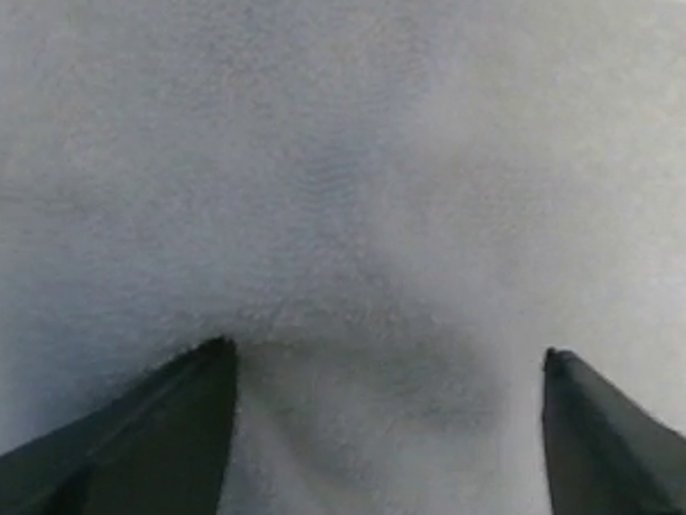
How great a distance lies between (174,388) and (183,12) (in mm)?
59

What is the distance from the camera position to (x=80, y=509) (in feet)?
0.285

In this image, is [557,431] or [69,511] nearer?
[69,511]

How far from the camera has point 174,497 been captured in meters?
0.117

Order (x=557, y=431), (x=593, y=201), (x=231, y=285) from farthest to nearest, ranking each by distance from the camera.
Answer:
(x=593, y=201)
(x=231, y=285)
(x=557, y=431)

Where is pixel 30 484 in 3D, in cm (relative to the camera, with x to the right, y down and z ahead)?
(-3.0, 2.2, 8.9)

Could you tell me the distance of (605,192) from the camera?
0.589 ft

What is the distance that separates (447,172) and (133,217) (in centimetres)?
5.7

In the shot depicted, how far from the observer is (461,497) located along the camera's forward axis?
0.602 ft

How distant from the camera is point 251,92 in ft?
0.483

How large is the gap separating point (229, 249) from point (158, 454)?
1.92 inches

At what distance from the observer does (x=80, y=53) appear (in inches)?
5.36

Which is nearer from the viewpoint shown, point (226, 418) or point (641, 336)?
point (226, 418)

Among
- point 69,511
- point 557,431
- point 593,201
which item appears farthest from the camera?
point 593,201

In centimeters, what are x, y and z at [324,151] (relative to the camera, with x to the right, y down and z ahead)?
(-0.3, -1.8, 15.4)

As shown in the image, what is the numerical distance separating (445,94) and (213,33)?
0.142 feet

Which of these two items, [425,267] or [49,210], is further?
[425,267]

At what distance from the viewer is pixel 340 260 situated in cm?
16.0

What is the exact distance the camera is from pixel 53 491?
0.087m

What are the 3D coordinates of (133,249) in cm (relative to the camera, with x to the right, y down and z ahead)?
(-3.3, -0.1, 14.6)

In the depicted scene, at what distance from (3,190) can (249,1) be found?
47 mm

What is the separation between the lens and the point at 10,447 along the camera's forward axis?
14.6 centimetres

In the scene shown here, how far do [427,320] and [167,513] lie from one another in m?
0.071
